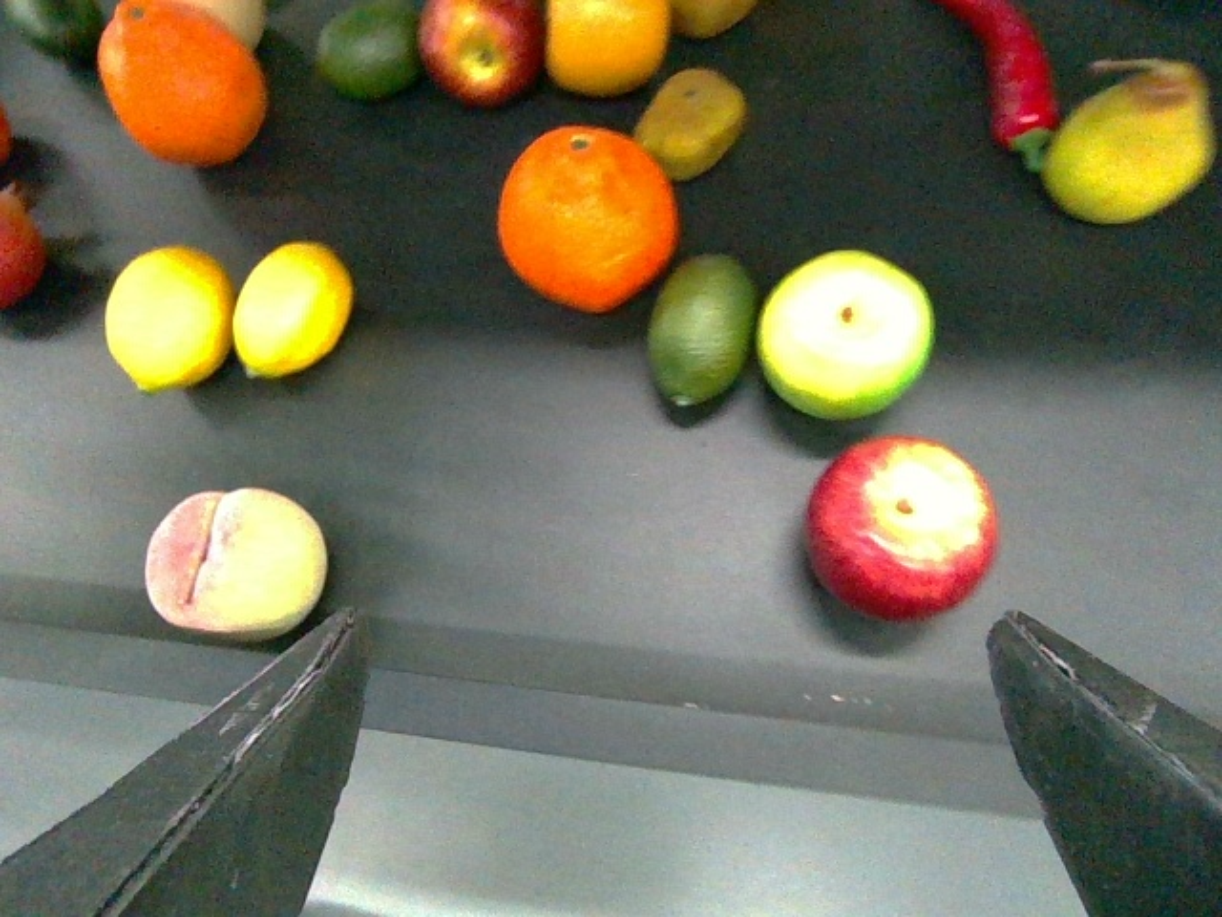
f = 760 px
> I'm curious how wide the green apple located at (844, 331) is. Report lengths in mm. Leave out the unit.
88
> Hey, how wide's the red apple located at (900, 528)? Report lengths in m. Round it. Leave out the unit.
0.08
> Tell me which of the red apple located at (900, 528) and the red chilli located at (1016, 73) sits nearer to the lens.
red apple
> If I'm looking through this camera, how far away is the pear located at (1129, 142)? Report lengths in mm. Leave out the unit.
398
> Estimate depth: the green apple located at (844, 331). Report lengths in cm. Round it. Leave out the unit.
37
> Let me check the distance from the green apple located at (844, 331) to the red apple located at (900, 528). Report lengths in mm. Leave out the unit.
102
